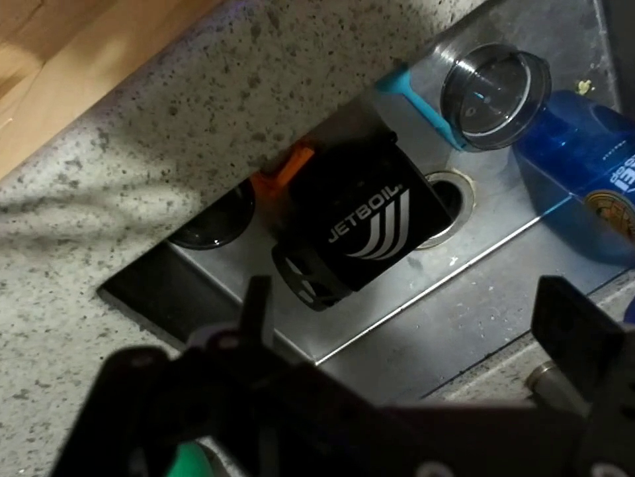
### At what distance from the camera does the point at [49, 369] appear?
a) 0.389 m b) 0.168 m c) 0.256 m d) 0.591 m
a)

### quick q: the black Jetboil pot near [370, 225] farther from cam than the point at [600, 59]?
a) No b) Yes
a)

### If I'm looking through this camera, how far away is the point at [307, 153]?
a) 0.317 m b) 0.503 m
b)

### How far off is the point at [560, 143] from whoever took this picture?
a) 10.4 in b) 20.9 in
b)

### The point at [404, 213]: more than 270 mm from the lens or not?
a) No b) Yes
b)

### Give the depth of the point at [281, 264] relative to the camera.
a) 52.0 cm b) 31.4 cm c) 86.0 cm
a)

